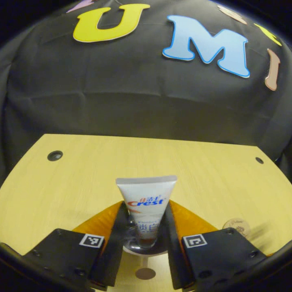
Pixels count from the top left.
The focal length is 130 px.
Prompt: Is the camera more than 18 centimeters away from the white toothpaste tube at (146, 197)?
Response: no

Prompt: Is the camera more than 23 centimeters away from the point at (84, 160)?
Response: yes

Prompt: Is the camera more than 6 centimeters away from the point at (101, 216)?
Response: yes

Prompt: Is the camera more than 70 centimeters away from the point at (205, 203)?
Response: no

